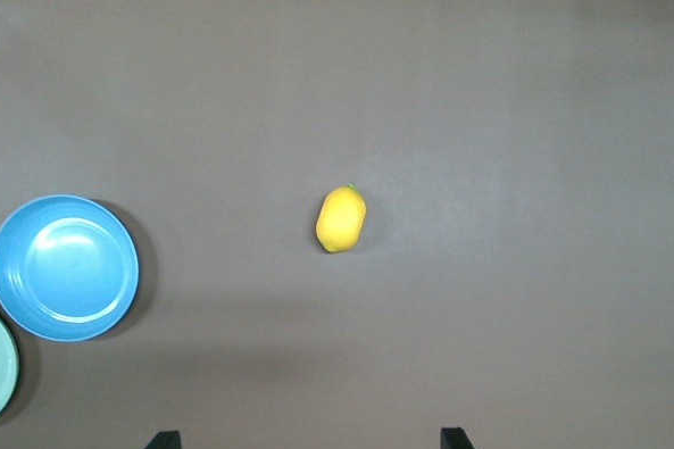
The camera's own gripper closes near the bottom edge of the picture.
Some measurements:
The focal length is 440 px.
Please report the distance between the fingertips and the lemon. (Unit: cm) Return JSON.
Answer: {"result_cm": 40}
